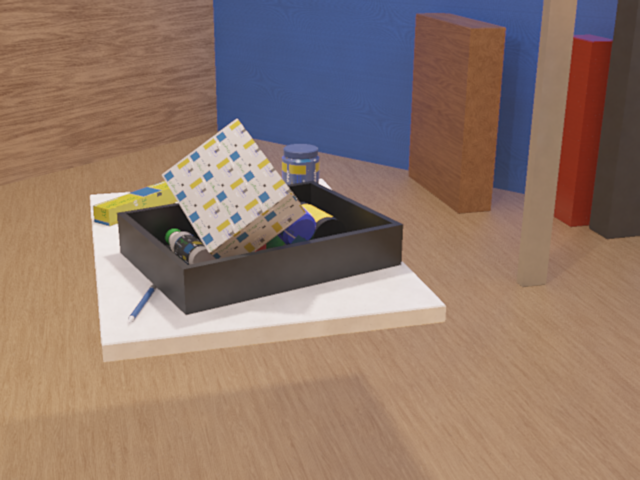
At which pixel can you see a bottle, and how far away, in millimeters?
(187, 247), 1428 millimeters

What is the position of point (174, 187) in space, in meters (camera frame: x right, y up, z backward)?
(-0.240, 0.087, -1.405)

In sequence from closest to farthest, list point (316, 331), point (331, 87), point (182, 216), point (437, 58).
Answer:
point (316, 331) → point (182, 216) → point (437, 58) → point (331, 87)

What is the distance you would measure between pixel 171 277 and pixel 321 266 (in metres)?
0.243

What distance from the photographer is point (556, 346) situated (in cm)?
261.4

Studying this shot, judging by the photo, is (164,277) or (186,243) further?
(186,243)

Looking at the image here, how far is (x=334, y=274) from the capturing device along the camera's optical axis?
4.594ft

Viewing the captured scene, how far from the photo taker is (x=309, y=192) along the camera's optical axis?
1.674 m

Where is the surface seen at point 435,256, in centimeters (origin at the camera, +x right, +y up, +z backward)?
(44.9, -6.4, -331.0)

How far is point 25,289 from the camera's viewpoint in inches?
117.41

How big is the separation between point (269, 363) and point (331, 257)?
1.172 metres

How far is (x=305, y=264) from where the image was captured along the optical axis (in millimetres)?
1363

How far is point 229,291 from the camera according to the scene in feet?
4.277

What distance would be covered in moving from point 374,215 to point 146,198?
495mm

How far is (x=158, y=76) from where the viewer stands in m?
4.776

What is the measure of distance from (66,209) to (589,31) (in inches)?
95.52

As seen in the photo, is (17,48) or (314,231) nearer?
(314,231)

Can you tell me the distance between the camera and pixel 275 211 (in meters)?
1.322
